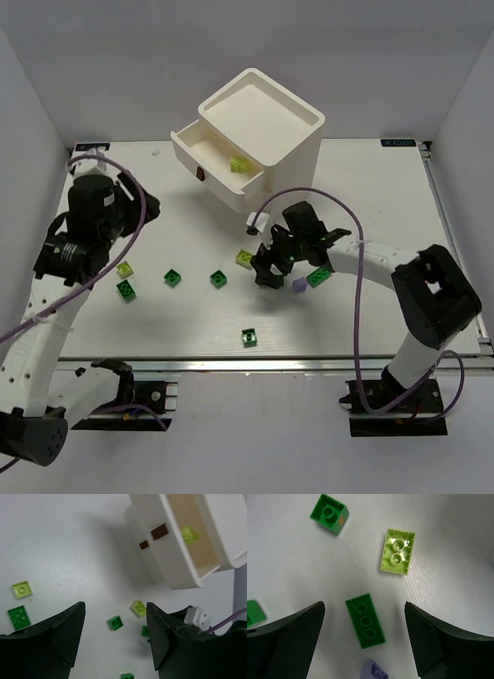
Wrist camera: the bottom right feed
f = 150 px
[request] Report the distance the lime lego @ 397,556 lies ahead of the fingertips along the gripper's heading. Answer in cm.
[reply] 5.4 centimeters
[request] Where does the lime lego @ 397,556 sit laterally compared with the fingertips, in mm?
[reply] right by 36 millimeters
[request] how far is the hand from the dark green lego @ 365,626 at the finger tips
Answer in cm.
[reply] 4.6 centimeters
